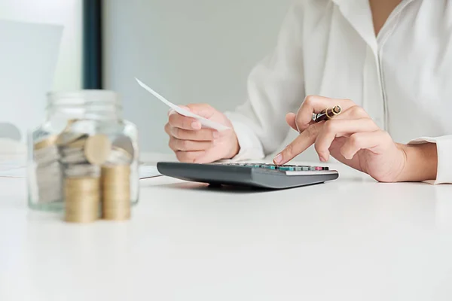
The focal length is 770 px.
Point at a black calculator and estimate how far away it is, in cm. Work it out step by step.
Pixel: (248, 174)
Edge pixels: (158, 169), (337, 177)
Apparent size = √((337 - 158)² + (177 - 169)²) = 179 px
Physical size ≈ 18.0 cm
Depth = focal length × physical size / apparent size = 770 × 18.0 / 179 = 77.4 cm
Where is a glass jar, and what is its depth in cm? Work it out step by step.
Pixel: (80, 147)
Edge pixels: (29, 193), (120, 109)
Apparent size = √((120 - 29)² + (193 - 109)²) = 124 px
Physical size ≈ 9.8 cm
Depth = focal length × physical size / apparent size = 770 × 9.8 / 124 = 60.9 cm
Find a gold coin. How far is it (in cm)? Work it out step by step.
Pixel: (82, 196)
Edge pixels: (65, 196), (100, 196)
Apparent size = 100 - 65 = 35 px
Physical size ≈ 2.7 cm
Depth = focal length × physical size / apparent size = 770 × 2.7 / 35 = 59.4 cm
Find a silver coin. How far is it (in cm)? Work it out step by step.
Pixel: (69, 138)
Edge pixels: (56, 141), (86, 134)
Apparent size = √((86 - 56)² + (141 - 134)²) = 31 px
Physical size ≈ 2.3 cm
Depth = focal length × physical size / apparent size = 770 × 2.3 / 31 = 57.1 cm
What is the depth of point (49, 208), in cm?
61.6
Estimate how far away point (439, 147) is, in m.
0.937
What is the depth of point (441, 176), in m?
0.889
